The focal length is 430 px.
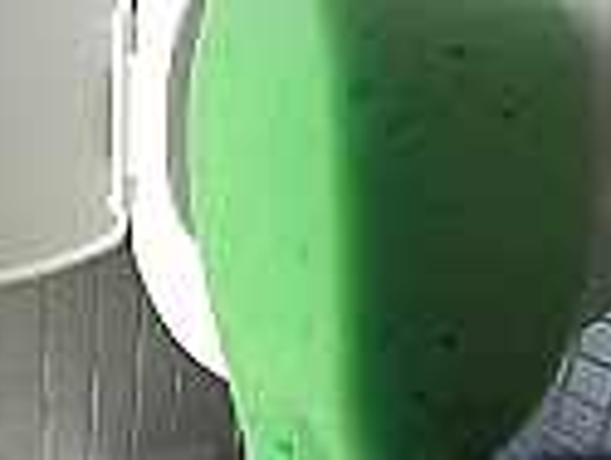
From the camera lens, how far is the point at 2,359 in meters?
0.71

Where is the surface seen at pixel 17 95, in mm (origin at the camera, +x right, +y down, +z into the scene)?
(-290, -136, 436)

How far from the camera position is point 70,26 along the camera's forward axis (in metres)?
0.44

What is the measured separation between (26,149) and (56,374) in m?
0.49

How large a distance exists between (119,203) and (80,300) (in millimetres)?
388

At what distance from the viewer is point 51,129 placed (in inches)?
17.90

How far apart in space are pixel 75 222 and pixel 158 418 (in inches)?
22.81

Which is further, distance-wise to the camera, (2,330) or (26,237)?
(2,330)

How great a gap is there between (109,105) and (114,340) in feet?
1.64

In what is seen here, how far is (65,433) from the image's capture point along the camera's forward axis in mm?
798

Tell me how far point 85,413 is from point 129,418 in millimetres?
85

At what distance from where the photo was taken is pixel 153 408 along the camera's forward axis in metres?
0.88

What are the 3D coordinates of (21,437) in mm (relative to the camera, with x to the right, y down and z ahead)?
(-501, 368, 759)

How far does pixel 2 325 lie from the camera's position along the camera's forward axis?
0.70 m

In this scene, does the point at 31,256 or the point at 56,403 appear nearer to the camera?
the point at 31,256

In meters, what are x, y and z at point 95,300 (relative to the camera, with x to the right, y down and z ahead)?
(-0.376, 0.127, 0.772)

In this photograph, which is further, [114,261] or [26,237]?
[114,261]

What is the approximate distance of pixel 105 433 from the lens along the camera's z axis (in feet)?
2.75

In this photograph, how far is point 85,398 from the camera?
80.4 centimetres

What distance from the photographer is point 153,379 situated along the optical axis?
2.839ft

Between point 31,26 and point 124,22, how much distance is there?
8.7 cm
